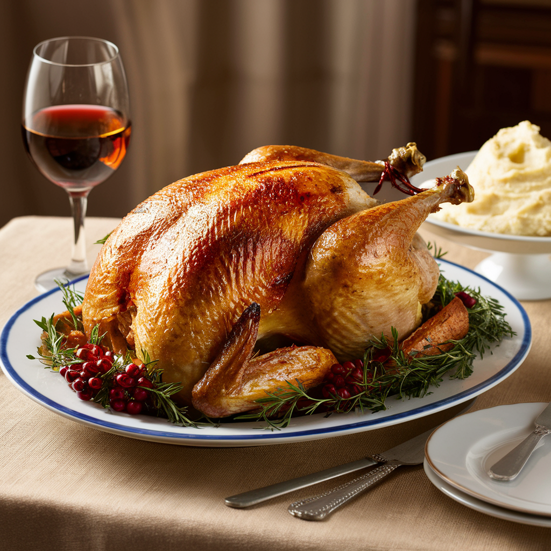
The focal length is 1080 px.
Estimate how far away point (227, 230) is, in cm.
88.6
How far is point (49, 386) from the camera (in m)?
0.872
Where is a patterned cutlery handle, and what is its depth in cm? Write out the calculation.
Location: (339, 494)
Endpoints: (294, 515), (400, 463)
Apparent size = √((400 − 294)² + (515 − 463)²) = 118 px
True size ≈ 8.6 cm
Depth = focal length × true size / apparent size = 1080 × 8.6 / 118 = 78.7 cm
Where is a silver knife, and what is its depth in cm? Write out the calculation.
Location: (310, 478)
Endpoints: (228, 506), (475, 398)
Apparent size = √((475 − 228)² + (506 − 398)²) = 270 px
True size ≈ 20.0 cm
Depth = focal length × true size / apparent size = 1080 × 20.0 / 270 = 80.0 cm
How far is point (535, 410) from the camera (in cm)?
86.2
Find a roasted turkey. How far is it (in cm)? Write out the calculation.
Location: (267, 270)
Endpoints: (85, 325), (471, 199)
Apparent size = √((471 − 85)² + (325 − 199)²) = 406 px
True size ≈ 34.2 cm
Depth = focal length × true size / apparent size = 1080 × 34.2 / 406 = 91.0 cm
